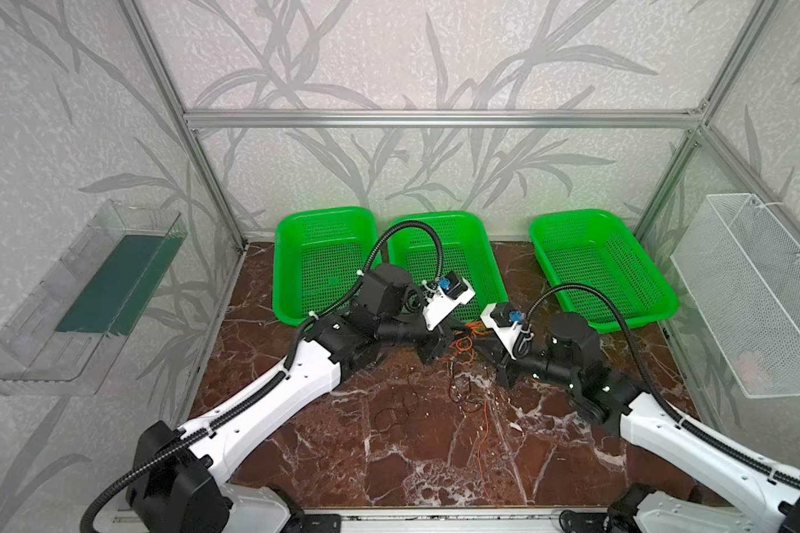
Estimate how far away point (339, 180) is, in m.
1.124
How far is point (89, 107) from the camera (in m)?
0.721
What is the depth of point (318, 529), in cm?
75.4
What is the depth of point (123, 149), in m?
0.802
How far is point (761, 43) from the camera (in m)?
0.827
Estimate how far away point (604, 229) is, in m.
1.177
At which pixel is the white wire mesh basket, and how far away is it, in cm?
(783, 333), 63.4 cm
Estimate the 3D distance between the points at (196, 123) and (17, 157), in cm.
41.0
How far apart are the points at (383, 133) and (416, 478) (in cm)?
77.9
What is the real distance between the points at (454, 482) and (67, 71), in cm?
98.5
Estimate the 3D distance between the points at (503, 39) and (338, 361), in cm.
73.7
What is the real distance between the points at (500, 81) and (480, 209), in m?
0.366
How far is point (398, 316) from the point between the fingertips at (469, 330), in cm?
16.1
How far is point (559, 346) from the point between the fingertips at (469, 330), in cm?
16.8
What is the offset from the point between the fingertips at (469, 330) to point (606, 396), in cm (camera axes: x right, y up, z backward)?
17.0, -7.1, 15.0
